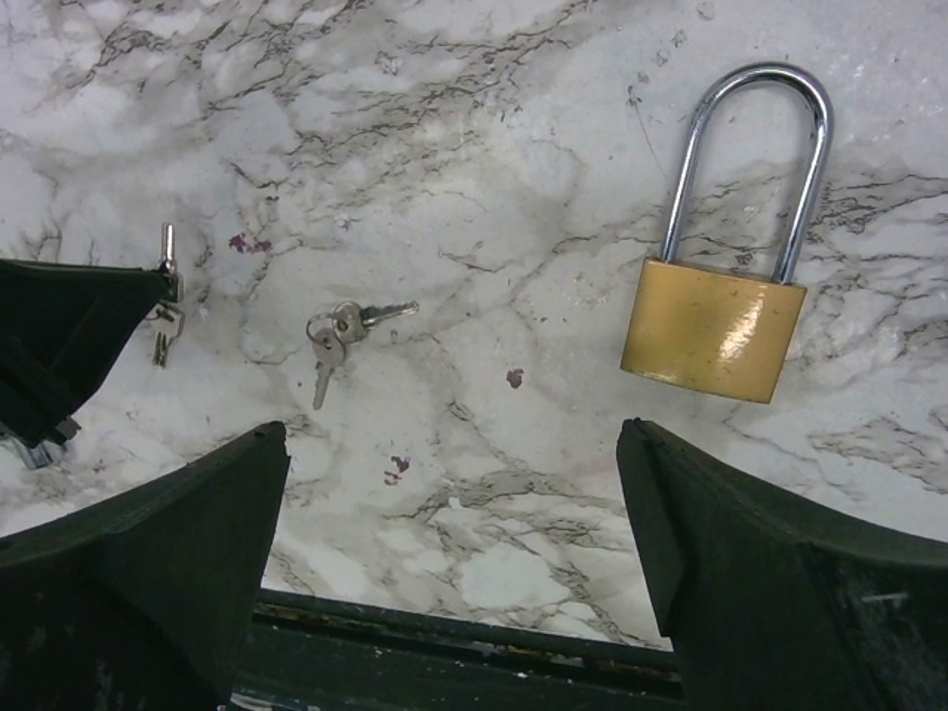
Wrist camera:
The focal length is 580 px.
**If the key at pixel 328,347 were turned to face toward the brass padlock, which way would it face in the image, left or right?**
Right

**If a gripper meant to grasp the leftmost of the key at pixel 328,347 or the brass padlock in the image slipped onto the other one, which did it end up grasping?**
The brass padlock

